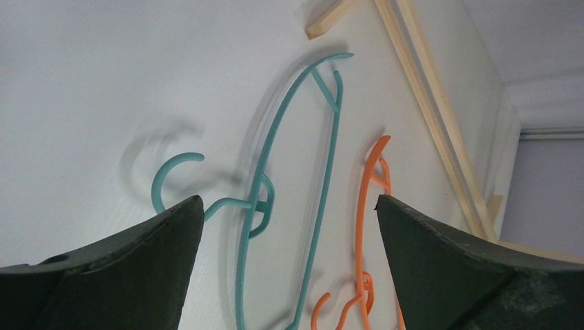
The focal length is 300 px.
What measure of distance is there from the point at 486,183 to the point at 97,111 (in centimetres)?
76.5

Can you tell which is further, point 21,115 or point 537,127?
point 537,127

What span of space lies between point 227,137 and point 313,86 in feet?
0.395

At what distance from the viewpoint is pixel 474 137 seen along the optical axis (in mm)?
630

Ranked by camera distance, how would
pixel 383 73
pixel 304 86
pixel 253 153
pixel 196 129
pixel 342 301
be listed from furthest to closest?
pixel 383 73, pixel 342 301, pixel 304 86, pixel 253 153, pixel 196 129

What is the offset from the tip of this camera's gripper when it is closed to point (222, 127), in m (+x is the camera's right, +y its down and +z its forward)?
(-0.062, -0.052, 0.115)

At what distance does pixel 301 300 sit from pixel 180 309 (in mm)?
236

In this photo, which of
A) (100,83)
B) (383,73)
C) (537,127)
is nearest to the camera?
(100,83)

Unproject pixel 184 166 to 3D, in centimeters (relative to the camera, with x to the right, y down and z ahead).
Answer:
(-9.0, 0.1, 24.5)

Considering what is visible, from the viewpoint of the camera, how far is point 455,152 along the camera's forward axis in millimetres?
510

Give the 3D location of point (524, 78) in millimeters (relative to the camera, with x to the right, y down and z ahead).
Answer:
(543, -206, 689)

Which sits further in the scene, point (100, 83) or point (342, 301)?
point (342, 301)

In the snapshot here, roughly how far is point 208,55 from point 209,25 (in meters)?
0.025

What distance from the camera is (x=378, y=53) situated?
403mm

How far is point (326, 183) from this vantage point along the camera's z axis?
0.342 m

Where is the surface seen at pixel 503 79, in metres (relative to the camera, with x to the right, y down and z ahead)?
(0.509, -0.211, 0.711)

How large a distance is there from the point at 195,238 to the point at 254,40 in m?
0.211

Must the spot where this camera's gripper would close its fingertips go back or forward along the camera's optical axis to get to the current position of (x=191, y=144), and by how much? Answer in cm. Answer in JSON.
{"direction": "forward", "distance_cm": 9.9}

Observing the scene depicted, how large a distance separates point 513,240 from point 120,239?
37.94 inches

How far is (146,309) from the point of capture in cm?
9.1

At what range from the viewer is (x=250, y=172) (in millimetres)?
285

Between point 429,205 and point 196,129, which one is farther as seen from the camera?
point 429,205

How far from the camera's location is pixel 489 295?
6.5cm

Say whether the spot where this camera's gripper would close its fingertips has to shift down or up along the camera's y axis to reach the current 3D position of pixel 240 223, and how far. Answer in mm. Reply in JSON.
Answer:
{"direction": "down", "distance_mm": 37}

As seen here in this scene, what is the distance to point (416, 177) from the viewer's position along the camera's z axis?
482 millimetres

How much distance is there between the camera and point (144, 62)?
222mm

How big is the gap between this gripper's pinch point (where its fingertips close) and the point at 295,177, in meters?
0.171
